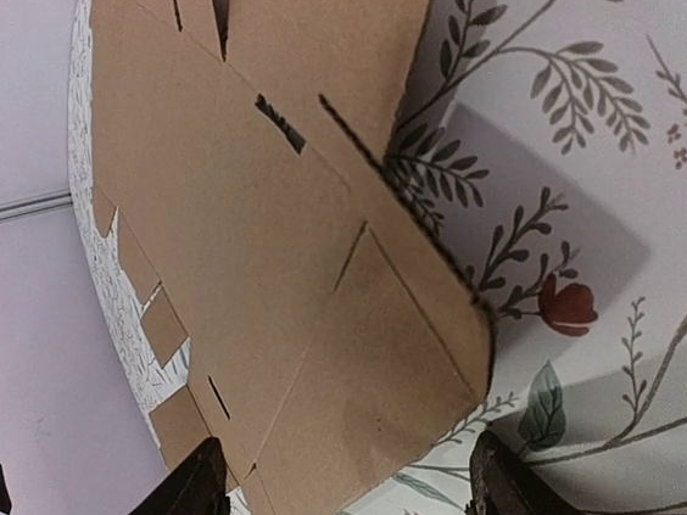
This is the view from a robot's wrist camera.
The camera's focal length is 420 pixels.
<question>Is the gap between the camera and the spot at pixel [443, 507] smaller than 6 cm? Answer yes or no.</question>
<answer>no</answer>
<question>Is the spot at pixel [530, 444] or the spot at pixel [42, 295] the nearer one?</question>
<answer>the spot at pixel [530, 444]</answer>
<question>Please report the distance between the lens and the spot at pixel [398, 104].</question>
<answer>7.8 cm</answer>
